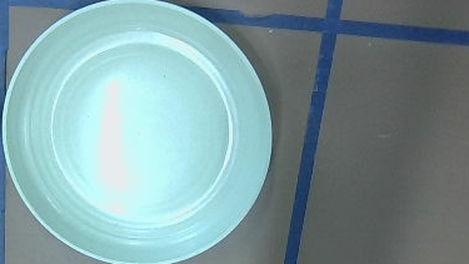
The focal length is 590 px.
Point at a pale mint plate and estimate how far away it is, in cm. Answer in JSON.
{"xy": [138, 134], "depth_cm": 43.8}
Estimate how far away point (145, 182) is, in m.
0.45
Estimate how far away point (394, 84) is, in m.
0.41
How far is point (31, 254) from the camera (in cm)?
48.6
